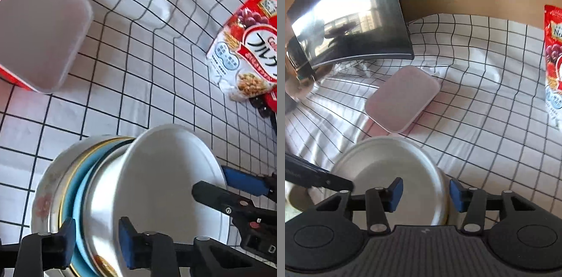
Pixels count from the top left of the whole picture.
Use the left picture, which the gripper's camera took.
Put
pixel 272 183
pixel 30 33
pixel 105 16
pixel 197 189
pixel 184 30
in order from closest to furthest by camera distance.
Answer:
1. pixel 197 189
2. pixel 272 183
3. pixel 30 33
4. pixel 105 16
5. pixel 184 30

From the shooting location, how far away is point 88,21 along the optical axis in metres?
0.310

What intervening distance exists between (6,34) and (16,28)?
1.6cm

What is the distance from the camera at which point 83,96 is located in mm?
308

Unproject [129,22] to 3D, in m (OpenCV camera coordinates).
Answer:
(-0.010, -0.206, 0.397)

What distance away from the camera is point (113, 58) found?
35.3cm

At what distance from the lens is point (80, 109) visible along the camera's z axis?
301mm

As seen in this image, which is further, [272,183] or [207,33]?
[207,33]

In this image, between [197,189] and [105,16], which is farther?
[105,16]

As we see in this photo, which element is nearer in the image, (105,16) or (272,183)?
(272,183)

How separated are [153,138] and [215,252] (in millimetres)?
97

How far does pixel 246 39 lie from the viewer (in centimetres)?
40.0

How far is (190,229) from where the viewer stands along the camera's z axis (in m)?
0.195

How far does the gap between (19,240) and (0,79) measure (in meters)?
0.184

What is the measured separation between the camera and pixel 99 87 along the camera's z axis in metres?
0.325

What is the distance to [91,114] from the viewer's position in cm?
30.8

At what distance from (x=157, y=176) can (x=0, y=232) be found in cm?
17.2

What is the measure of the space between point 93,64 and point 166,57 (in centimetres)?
15.5

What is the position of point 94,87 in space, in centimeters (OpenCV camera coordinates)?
(-5.9, -6.9, 32.1)

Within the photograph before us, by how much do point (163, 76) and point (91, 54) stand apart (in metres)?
0.131

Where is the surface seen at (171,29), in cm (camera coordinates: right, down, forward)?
(6.8, -20.7, 42.6)

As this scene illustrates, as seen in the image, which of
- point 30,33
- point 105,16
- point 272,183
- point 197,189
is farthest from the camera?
point 105,16

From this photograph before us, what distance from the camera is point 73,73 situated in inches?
12.16
